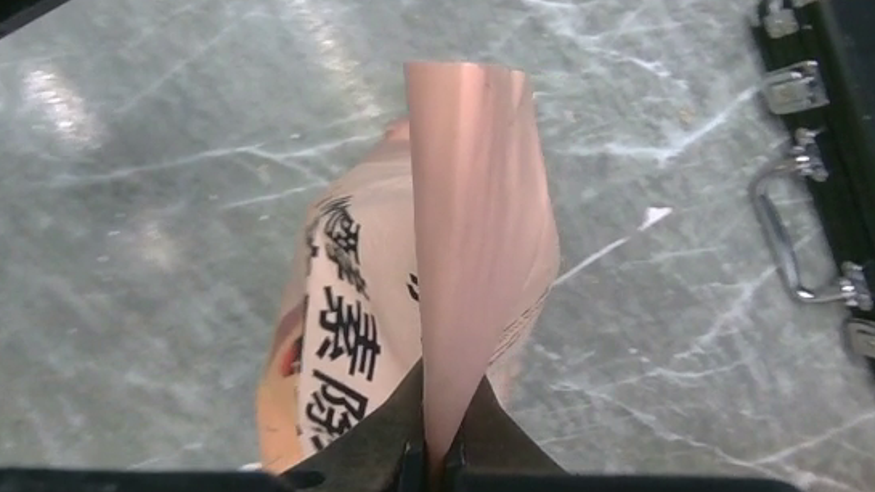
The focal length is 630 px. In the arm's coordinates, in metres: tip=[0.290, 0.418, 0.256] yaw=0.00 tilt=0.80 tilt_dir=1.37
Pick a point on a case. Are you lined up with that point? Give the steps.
Case: pixel (866, 42)
Where the gripper would land if lowered vertically: (390, 275)
Offset right in the picture ~ 0.268 m
Offset up in the picture ~ 0.133 m
Picture right, in the arm's axes = (cos(yaw), sin(yaw)) = (cos(0.00), sin(0.00)) = (1.000, 0.000)
Picture up, in the arm's axes = (-sin(yaw), cos(yaw)) = (0.000, 1.000)
Move = offset right * picture right + offset up * picture up = 0.268 * (1.000, 0.000) + 0.133 * (0.000, 1.000) = (0.268, 0.133) m
New position = tip + move = (0.290, 0.418) + (0.268, 0.133) = (0.558, 0.551) m
Length of the move = sqrt(0.268**2 + 0.133**2) = 0.299 m
Lined up (within 0.02 m)? 0.299 >= 0.02, so no
